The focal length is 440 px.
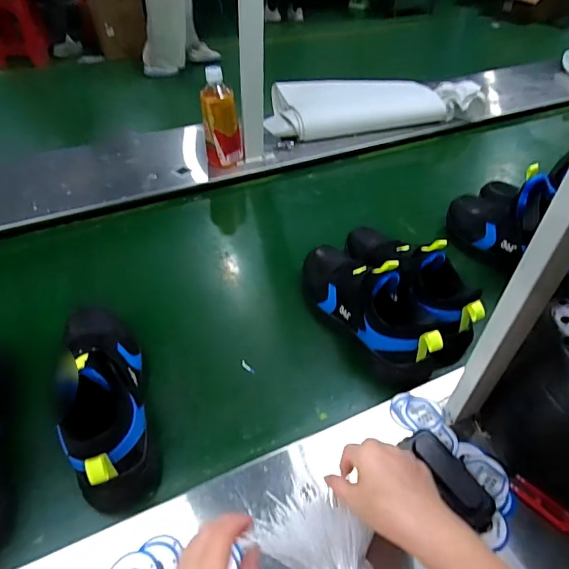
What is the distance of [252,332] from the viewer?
0.654 m

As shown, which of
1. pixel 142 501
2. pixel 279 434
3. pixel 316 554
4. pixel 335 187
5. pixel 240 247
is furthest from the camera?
pixel 335 187

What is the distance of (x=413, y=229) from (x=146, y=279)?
476mm

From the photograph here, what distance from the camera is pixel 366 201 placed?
2.819ft

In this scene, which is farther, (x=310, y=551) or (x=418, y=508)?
(x=310, y=551)

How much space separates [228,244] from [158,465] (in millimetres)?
397

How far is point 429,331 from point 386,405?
10.6 centimetres

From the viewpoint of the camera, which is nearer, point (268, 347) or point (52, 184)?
point (268, 347)

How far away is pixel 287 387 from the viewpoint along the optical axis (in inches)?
23.26

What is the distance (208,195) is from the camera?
0.889 meters

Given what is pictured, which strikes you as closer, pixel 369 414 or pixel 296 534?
pixel 296 534

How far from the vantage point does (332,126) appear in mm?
1004

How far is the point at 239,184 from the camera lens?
916mm

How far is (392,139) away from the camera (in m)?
1.052

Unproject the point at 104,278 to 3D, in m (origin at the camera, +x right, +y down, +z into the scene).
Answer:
(-0.288, -0.010, 0.699)

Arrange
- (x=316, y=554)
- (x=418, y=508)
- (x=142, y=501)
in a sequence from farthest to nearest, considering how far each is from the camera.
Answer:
1. (x=142, y=501)
2. (x=316, y=554)
3. (x=418, y=508)

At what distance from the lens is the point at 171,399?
563 millimetres

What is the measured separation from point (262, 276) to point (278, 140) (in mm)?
393

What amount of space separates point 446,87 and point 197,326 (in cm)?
85.0

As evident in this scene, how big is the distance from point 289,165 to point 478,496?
723 mm

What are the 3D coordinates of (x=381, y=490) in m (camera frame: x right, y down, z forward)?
(0.080, 0.171, 0.362)

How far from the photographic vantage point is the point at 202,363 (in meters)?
0.608

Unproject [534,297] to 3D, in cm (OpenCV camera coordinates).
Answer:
(21.3, 1.1, 37.2)
